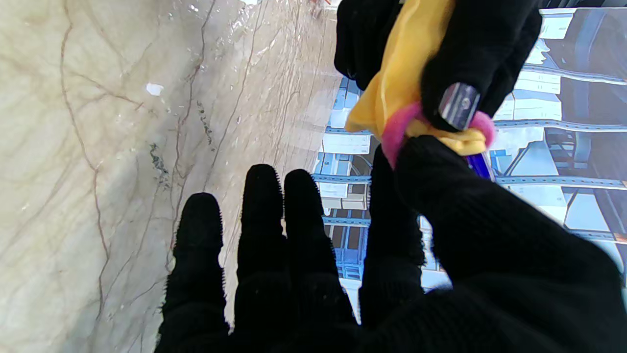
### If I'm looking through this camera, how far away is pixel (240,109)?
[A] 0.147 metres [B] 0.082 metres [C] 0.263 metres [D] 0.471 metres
C

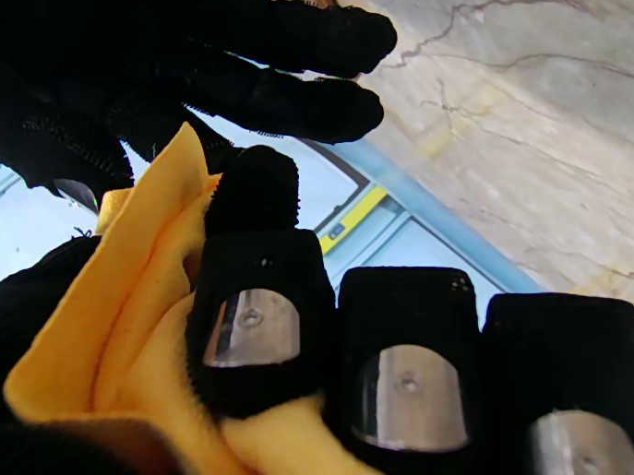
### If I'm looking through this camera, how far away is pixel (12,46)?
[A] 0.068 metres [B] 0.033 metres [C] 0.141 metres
C

